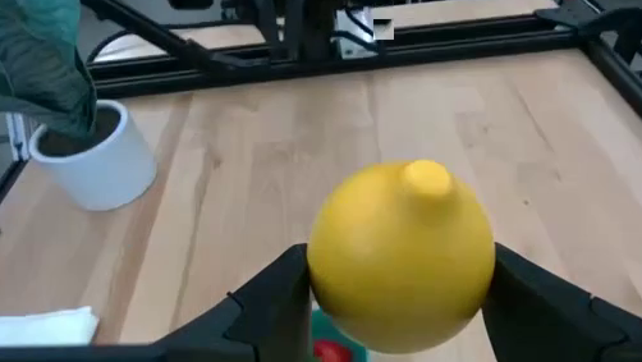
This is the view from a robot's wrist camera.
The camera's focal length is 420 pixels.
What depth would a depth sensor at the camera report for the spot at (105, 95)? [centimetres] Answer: 58.8
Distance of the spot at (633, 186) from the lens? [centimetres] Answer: 37.5
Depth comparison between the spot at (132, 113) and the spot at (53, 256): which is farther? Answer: spot at (132, 113)
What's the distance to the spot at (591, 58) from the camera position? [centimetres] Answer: 52.2
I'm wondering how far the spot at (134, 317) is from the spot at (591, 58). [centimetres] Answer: 60.6
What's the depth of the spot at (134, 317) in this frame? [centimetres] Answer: 35.6
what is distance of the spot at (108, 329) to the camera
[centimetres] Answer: 35.2
